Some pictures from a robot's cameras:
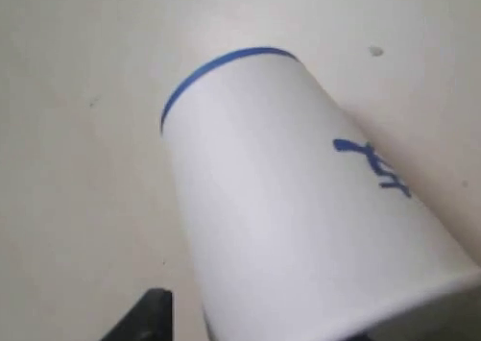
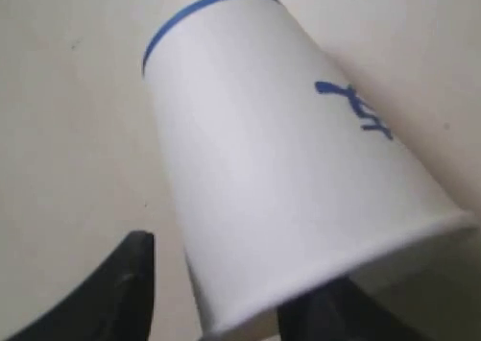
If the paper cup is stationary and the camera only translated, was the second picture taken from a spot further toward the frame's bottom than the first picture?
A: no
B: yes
B
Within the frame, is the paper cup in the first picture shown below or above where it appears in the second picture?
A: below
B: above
A
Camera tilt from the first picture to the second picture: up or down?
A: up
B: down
B
